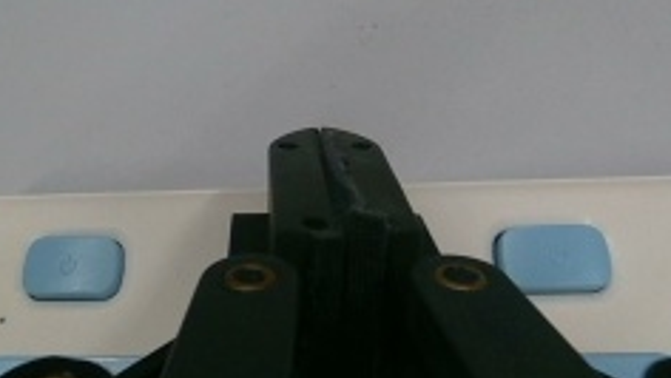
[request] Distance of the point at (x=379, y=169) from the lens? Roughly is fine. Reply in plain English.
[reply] It's 0.10 meters away.
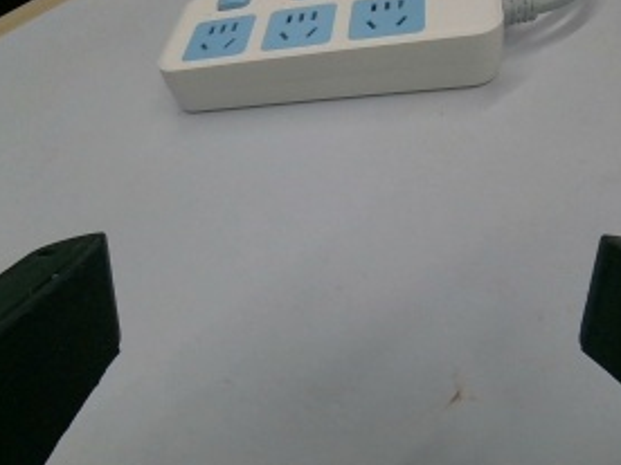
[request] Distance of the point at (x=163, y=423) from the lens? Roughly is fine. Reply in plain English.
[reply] It's 0.17 meters away.
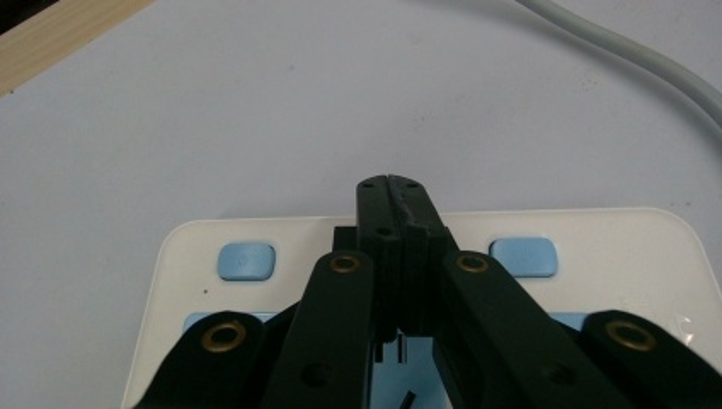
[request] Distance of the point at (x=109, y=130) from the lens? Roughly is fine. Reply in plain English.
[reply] It's 0.19 meters away.
